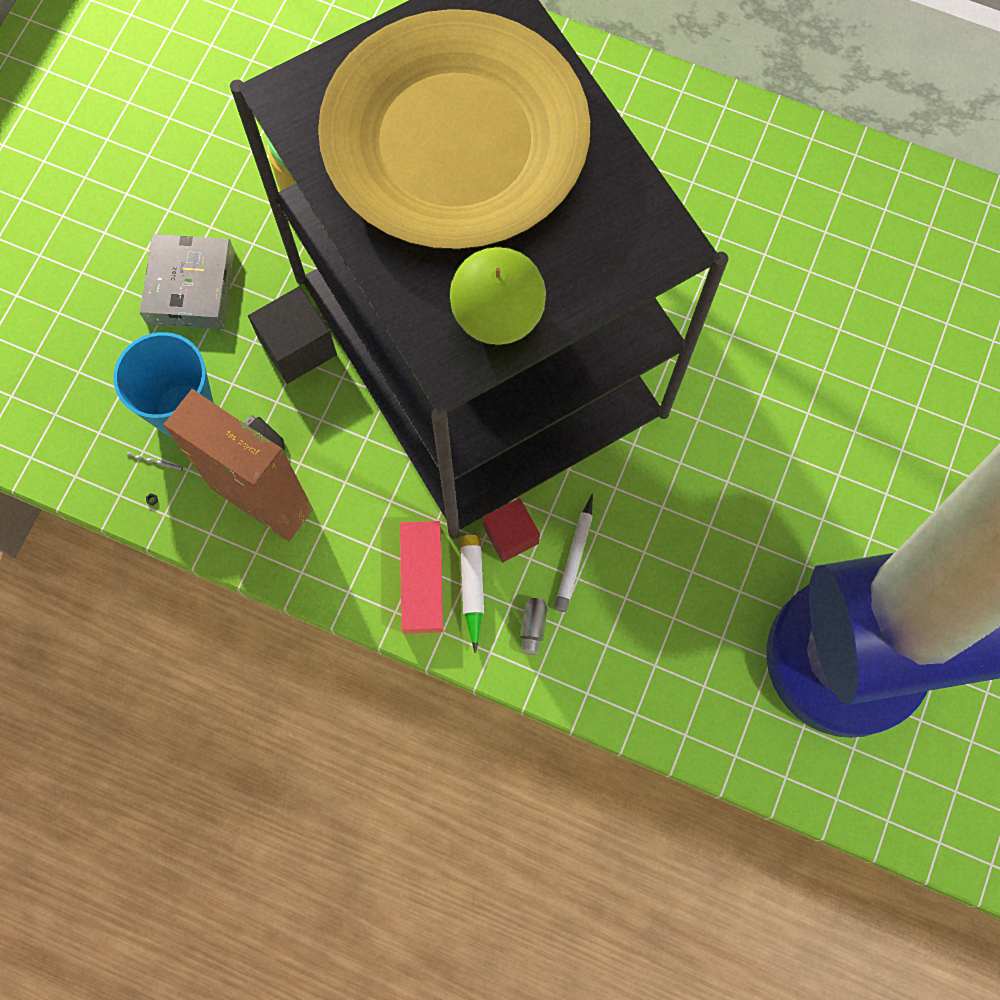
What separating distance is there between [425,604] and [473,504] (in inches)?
4.21

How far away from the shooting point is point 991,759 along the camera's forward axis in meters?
1.107

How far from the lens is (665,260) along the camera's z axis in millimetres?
888

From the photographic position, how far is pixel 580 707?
111.9cm

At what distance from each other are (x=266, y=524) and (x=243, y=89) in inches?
15.48

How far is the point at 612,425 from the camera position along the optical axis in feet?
3.891

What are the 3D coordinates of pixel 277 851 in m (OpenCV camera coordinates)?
(-0.299, 0.473, 1.703)

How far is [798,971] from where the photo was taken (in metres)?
1.663

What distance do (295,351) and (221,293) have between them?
10.9 cm

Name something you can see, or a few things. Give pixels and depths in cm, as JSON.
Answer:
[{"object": "block", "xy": [421, 577], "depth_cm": 112.8}, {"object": "marker", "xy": [574, 557], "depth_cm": 114.4}]

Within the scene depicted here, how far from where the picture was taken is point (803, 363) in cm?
121.0

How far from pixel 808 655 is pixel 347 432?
465 mm

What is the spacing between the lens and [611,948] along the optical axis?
1670 mm

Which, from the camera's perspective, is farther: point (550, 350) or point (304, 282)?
point (304, 282)

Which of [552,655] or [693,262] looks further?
[552,655]

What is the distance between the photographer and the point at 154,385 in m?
1.173

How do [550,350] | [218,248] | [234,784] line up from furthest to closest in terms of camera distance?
1. [234,784]
2. [218,248]
3. [550,350]

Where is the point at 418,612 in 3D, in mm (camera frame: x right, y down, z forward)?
(-72, 99, 1119)
